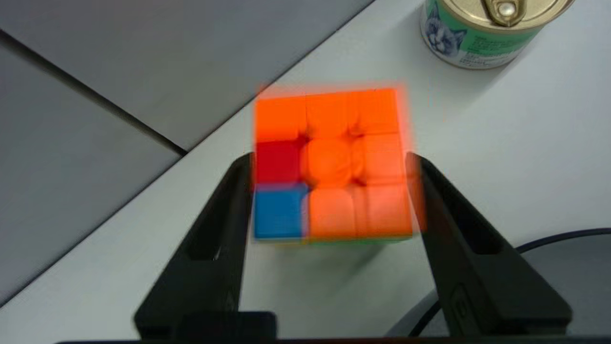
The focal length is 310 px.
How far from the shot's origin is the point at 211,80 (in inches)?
6.34

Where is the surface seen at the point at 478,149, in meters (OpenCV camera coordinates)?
(0.093, -0.015, 0.170)

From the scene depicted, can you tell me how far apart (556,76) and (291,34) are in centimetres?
15.5

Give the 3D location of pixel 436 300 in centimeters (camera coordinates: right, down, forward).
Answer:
(6.2, 6.1, 15.1)

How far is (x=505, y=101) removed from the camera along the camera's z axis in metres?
0.175

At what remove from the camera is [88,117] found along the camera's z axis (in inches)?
5.12

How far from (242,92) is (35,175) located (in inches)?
4.21

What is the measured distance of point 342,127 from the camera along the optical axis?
11.6cm

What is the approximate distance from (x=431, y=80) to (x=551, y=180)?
0.084m

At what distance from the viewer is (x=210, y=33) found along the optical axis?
14.0 cm

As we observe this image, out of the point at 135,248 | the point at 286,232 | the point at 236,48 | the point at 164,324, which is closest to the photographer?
the point at 164,324

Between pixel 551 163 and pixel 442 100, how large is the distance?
0.216 ft

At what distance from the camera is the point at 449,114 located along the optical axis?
0.177m

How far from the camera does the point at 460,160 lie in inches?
6.66

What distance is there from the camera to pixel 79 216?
0.168 m

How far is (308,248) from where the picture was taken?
166 millimetres

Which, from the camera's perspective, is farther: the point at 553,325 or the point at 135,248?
the point at 135,248

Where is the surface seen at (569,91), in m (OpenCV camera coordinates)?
(0.147, -0.048, 0.173)

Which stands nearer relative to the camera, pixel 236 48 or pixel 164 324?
pixel 164 324

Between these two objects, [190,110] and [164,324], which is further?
[190,110]

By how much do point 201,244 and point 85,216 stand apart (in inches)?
4.94

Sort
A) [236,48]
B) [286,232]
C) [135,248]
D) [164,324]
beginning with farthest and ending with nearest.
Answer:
[135,248]
[236,48]
[286,232]
[164,324]

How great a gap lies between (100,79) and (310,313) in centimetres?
14.2
